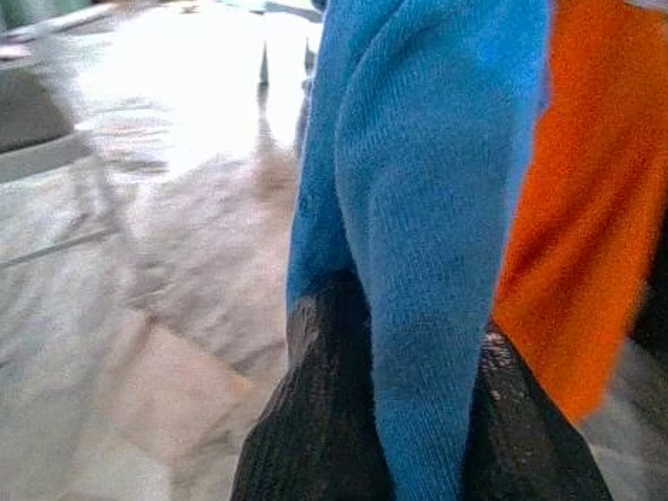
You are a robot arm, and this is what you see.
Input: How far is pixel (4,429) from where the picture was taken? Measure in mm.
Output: Somewhere near 906 millimetres.
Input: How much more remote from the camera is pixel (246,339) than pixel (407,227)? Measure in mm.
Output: Pixel (246,339) sits 997 millimetres further back.
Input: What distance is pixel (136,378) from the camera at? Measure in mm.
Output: Approximately 986 millimetres.
